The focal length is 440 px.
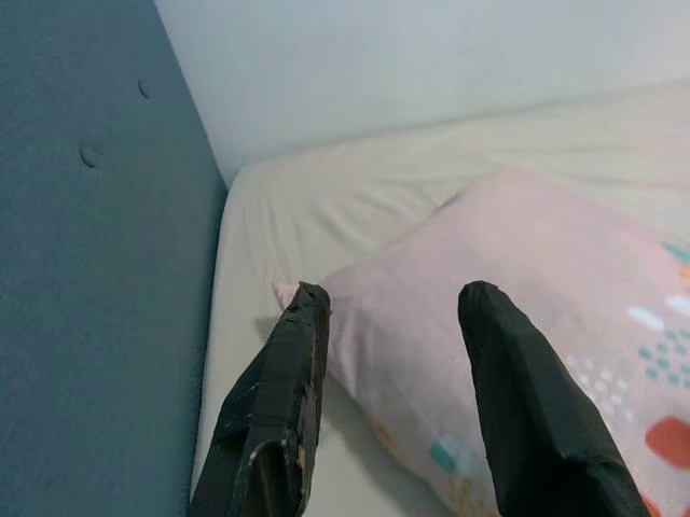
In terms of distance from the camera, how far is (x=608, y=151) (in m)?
0.797

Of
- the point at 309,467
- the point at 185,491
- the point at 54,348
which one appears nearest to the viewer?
the point at 309,467

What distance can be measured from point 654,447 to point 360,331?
0.231 m

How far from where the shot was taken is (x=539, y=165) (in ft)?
2.585

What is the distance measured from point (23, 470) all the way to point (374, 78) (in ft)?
2.607

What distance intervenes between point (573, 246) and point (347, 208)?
0.418 meters

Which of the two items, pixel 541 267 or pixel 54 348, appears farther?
pixel 541 267

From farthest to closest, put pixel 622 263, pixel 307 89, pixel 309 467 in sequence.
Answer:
pixel 307 89
pixel 622 263
pixel 309 467

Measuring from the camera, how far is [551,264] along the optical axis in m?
0.377

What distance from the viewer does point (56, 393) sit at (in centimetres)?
29.7

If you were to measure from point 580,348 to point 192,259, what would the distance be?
1.638ft

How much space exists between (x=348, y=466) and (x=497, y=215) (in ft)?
0.953

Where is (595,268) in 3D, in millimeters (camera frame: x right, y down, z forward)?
(204, 10, 365)

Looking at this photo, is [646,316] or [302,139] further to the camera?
[302,139]

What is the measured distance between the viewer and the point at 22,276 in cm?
29.0

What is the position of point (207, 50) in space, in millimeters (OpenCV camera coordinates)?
(-256, -370, 782)

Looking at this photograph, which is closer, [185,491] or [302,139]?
[185,491]

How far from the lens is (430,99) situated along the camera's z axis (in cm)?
89.0

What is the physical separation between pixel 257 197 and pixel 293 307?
0.738 m

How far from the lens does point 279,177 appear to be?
0.843 metres

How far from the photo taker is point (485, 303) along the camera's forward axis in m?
0.095

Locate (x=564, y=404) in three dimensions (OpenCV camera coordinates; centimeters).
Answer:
(3.3, 2.3, 6.7)

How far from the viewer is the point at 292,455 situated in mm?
64
